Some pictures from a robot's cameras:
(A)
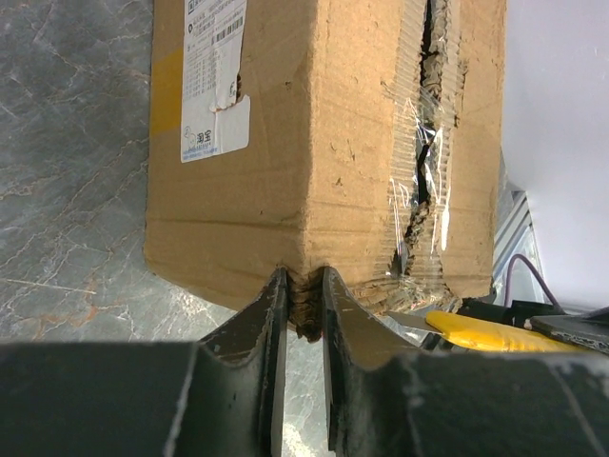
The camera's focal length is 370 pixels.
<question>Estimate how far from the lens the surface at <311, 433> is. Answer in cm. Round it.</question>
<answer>37 cm</answer>
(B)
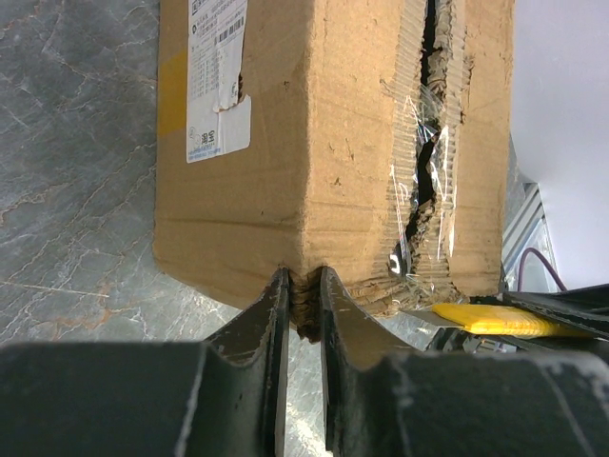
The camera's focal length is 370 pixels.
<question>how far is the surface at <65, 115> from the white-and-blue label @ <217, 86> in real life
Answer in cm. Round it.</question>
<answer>11 cm</answer>
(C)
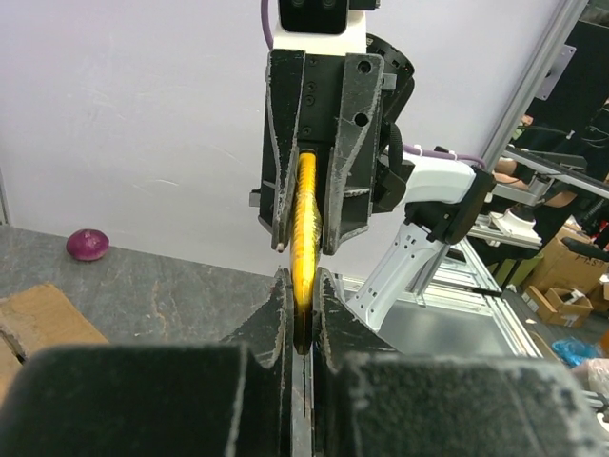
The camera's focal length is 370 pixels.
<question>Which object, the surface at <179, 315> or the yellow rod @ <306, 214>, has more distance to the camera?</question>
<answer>the surface at <179, 315></answer>
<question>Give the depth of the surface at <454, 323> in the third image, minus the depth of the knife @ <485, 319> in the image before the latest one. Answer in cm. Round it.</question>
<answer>76 cm</answer>
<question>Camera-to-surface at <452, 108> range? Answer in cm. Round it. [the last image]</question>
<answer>75 cm</answer>
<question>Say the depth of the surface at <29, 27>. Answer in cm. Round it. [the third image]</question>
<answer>65 cm</answer>
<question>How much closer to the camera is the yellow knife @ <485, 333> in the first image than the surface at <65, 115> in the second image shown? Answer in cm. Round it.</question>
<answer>7 cm</answer>
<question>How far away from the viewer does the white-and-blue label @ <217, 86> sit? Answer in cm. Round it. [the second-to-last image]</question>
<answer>18 cm</answer>
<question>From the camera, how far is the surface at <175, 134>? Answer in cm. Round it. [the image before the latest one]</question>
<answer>23 cm</answer>
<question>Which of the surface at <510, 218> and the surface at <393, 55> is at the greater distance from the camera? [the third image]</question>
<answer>the surface at <510, 218></answer>
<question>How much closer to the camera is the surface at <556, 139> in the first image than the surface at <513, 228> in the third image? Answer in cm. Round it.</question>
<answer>79 cm</answer>
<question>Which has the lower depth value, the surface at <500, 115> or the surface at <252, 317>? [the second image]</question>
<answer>the surface at <252, 317></answer>
